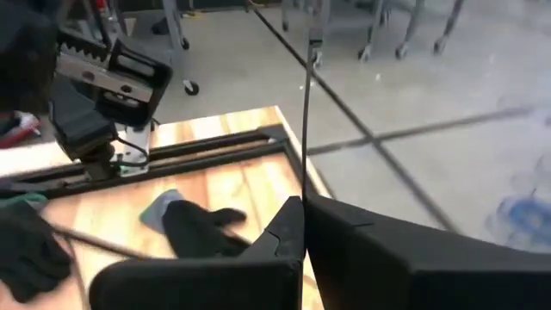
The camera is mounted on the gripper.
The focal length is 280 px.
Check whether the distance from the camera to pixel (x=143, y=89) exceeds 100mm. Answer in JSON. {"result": true}
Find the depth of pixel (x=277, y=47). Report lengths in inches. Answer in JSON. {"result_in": 123.3}
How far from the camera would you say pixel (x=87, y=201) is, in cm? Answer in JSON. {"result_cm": 50.8}
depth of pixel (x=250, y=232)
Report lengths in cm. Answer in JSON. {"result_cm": 46.3}
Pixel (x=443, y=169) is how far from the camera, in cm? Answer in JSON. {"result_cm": 178.7}
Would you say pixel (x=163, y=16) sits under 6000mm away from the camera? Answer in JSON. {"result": true}
